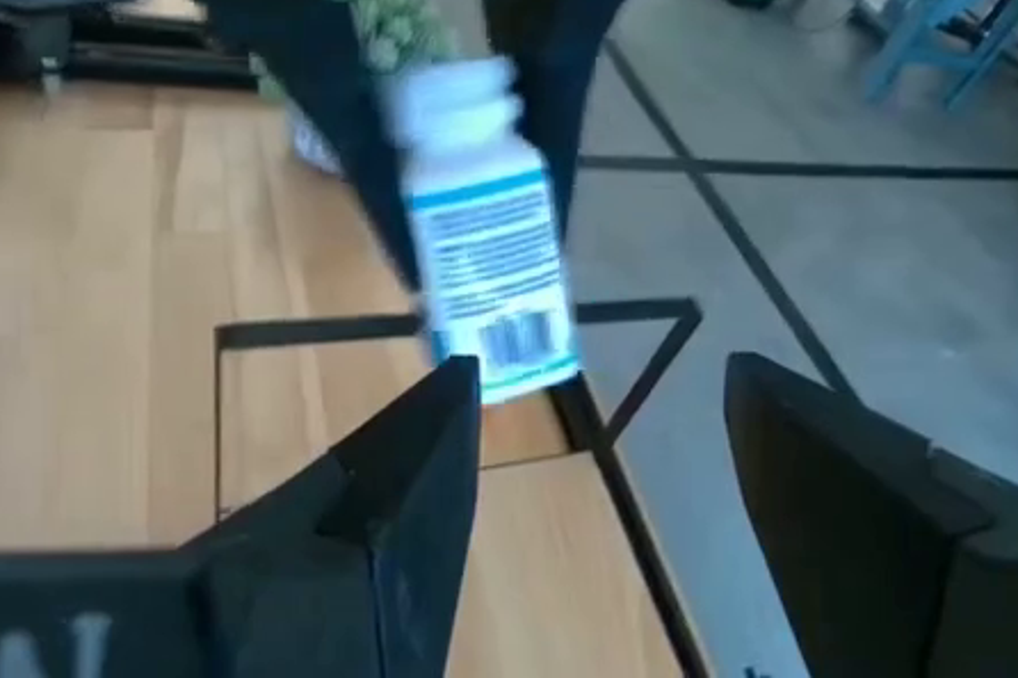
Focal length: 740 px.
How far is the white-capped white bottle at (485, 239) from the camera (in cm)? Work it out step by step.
Actual size ≈ 8.4 cm
Edge pixels: (453, 62), (515, 396)
Size in the image = √((515 - 453)² + (396 - 62)²) = 340 px
Depth = focal length · actual size / size in the image = 740 · 8.4 / 340 = 18.3 cm
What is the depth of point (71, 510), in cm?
35.8
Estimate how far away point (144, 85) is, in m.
0.593
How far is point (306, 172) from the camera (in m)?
0.579
